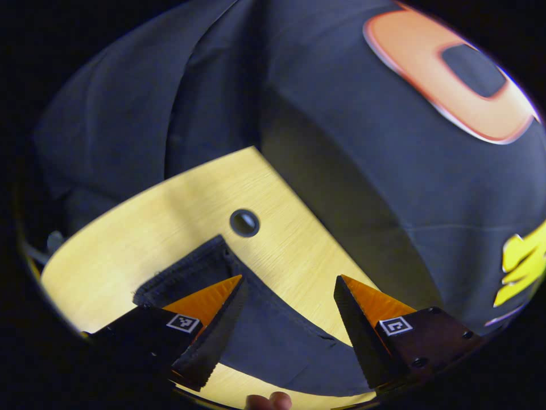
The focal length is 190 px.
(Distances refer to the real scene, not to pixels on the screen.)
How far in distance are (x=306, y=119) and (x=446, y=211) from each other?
0.322 m

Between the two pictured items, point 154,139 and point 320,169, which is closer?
point 320,169

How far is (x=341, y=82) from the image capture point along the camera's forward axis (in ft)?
0.709

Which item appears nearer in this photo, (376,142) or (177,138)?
(376,142)

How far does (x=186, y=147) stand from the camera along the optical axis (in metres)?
0.526

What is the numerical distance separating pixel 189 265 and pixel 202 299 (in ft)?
0.550

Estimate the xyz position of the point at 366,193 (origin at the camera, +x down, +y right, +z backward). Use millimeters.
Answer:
(-25, 174, -307)

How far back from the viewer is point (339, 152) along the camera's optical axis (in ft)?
0.972

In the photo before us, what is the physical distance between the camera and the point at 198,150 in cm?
53.4

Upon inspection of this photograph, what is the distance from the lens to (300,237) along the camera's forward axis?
359 mm

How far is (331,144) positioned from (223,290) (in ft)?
0.979

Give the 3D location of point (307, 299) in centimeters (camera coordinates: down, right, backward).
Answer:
(20.6, 6.2, -30.2)

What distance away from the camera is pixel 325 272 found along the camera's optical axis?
34.6cm

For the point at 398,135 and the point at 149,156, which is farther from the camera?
the point at 149,156

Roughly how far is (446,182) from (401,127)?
0.423 feet

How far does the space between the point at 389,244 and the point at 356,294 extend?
29.9 centimetres

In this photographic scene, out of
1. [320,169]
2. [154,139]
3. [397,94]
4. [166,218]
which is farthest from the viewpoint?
[154,139]

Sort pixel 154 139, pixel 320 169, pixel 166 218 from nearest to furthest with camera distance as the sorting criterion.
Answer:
pixel 166 218 < pixel 320 169 < pixel 154 139

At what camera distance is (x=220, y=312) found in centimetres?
8.9

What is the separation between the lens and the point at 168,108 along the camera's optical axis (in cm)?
37.2

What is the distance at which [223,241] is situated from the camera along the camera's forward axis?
29.0 centimetres

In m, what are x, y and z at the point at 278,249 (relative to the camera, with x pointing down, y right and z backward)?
(0.094, 0.010, -0.329)

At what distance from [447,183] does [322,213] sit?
27.4cm
